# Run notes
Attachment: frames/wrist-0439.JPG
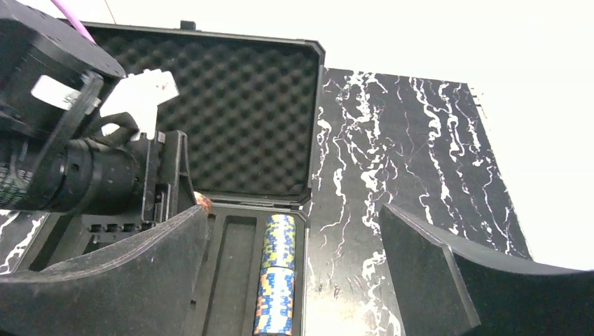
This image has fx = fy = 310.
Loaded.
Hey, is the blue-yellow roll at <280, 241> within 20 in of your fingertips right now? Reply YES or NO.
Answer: YES
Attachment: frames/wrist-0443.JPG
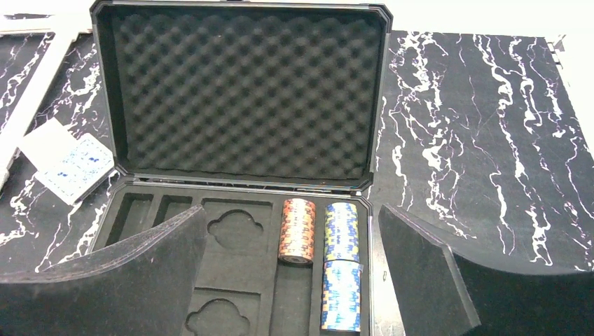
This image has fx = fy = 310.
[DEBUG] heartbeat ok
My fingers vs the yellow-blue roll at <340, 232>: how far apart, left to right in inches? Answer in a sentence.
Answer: Compared with the fingertips, the yellow-blue roll at <340, 232> sits off to the side by 2.0 in right.
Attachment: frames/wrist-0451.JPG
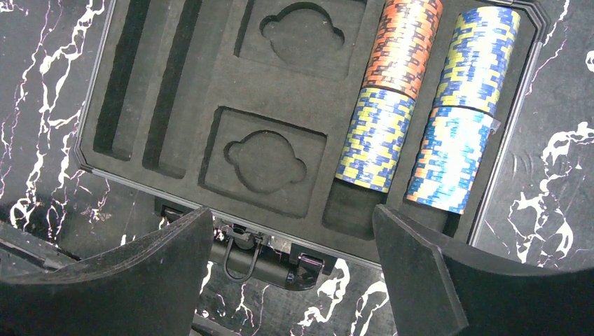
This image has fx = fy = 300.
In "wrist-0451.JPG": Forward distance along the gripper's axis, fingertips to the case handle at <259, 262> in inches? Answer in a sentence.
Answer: The forward offset of the case handle at <259, 262> from the gripper's fingertips along the gripper's axis is 1.1 in.
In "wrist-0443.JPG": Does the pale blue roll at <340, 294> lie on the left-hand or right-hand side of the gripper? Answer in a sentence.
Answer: The lateral correction needed for the pale blue roll at <340, 294> is to the right.
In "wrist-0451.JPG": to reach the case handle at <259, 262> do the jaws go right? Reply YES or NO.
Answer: NO
